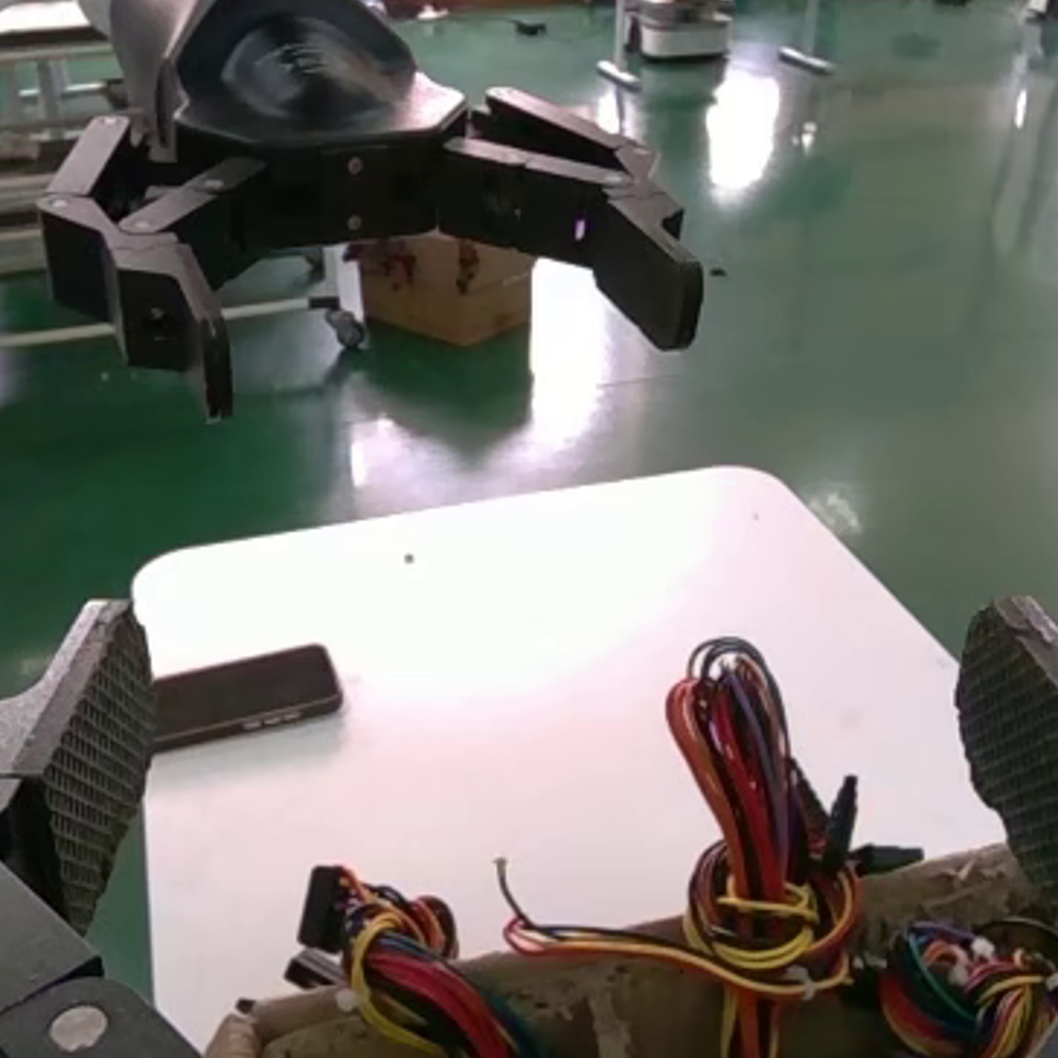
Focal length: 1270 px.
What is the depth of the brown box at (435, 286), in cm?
324.1
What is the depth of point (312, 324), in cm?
335.4
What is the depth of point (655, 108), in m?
5.202
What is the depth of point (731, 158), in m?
4.562
